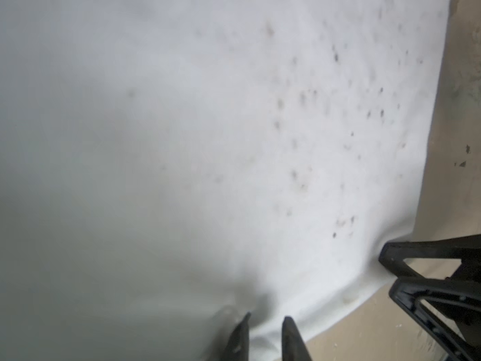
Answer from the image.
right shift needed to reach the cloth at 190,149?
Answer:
no
